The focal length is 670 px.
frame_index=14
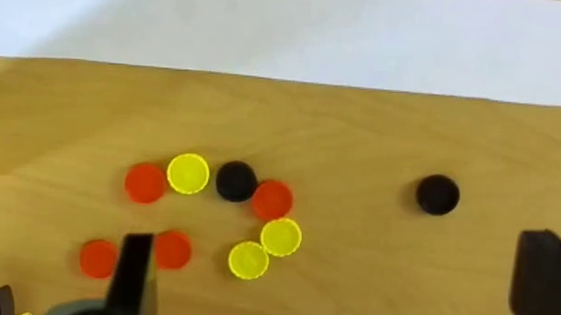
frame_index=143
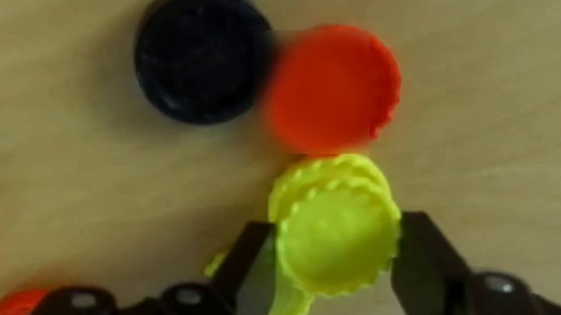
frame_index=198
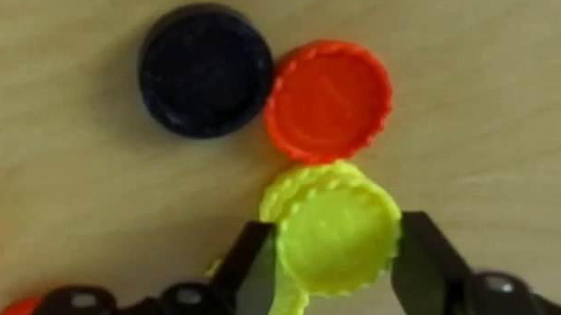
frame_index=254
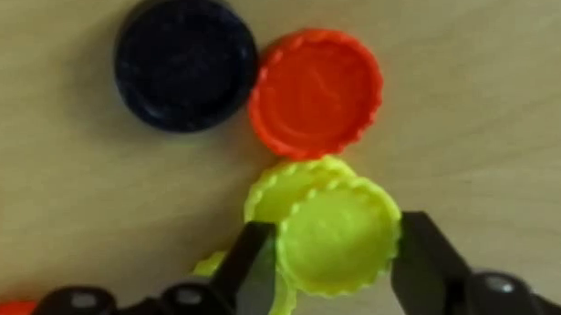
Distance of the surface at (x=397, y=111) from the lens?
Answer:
It's 18 centimeters away.
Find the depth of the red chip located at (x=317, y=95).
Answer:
Looks like 16 centimeters.
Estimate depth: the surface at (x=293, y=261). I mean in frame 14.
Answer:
54 centimeters.
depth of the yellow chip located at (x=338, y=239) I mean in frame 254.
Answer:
17 centimeters or so.
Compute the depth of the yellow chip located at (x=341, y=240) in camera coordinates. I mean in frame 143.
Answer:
Roughly 17 centimeters from the viewpoint.
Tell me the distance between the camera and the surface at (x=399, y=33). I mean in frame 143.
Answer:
Estimated at 16 centimeters.
